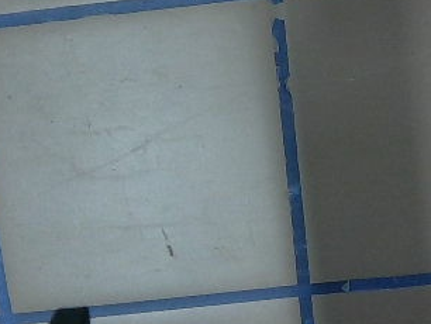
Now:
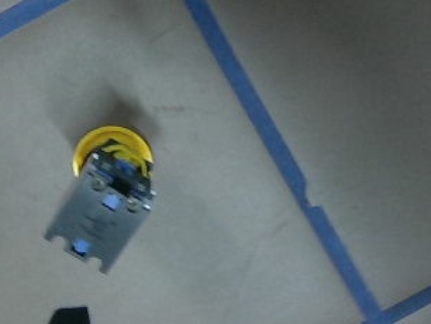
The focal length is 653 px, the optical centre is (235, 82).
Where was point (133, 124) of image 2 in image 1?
out of view
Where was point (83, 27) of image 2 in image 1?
out of view
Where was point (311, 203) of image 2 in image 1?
out of view
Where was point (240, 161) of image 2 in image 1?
out of view
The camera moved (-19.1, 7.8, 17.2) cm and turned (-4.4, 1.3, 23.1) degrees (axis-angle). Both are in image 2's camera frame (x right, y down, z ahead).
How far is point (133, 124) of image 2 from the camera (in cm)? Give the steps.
In image 1: out of view, so can't triangulate
Depth by eye ≈ 33.0 cm
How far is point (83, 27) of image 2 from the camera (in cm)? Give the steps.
In image 1: out of view, so can't triangulate
Depth by eye ≈ 31.8 cm
